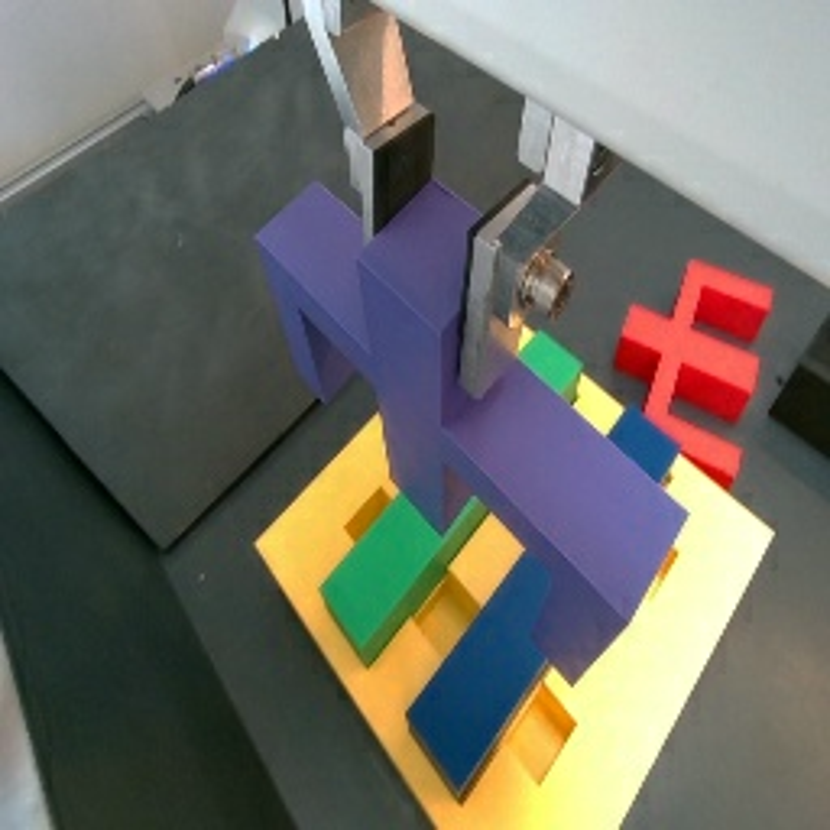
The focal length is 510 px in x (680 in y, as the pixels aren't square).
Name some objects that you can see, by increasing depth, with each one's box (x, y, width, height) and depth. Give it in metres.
blue block: [409, 554, 142, 244]; 0.249 m
yellow board: [256, 418, 516, 412]; 0.261 m
green block: [321, 496, 165, 169]; 0.289 m
blue block: [610, 409, 71, 74]; 0.311 m
green block: [519, 331, 65, 74]; 0.338 m
red block: [616, 259, 156, 227]; 0.387 m

